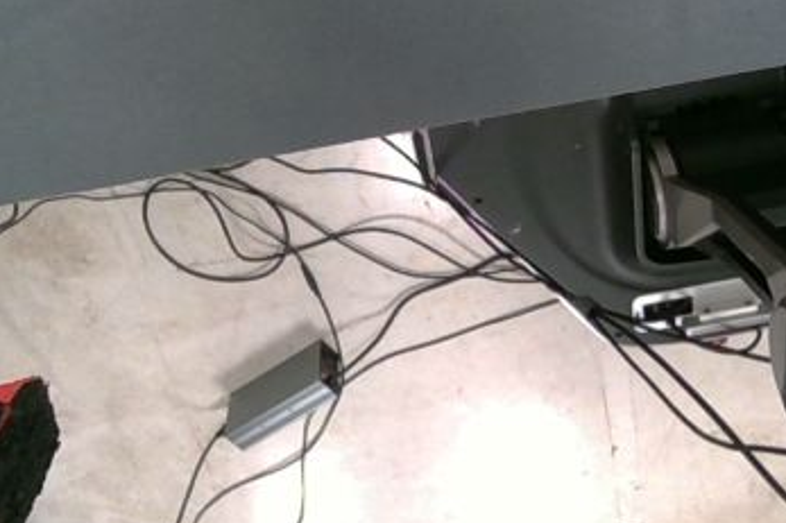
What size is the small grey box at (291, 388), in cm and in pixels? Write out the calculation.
Physical size ~ 24.4 cm
Edge pixels: (225, 426), (337, 362)
Size in pixels = sqrt((337 - 225)**2 + (426 - 362)**2) = 129 px
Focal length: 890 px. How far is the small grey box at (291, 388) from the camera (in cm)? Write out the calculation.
Depth = focal length * physical size / size in pixels = 890 * 24.4 / 129 = 168.3 cm
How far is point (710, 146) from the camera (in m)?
0.966
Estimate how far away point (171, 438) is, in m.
1.694
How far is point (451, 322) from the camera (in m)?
1.573
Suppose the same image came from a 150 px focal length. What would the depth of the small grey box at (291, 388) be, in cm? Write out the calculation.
Depth = focal length * physical size / size in pixels = 150 * 24.4 / 129 = 28.4 cm
